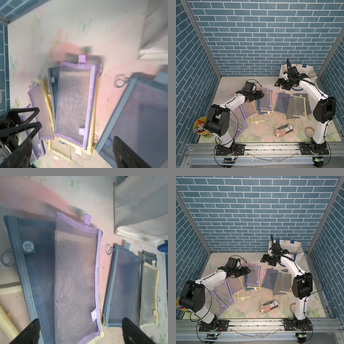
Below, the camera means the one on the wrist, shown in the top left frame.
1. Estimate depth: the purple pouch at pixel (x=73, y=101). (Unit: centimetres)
28.9 cm
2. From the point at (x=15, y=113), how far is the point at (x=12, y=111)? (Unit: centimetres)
0.9 cm
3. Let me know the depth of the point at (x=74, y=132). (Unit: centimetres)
29.1 cm
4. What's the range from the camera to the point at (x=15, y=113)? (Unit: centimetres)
22.3 cm
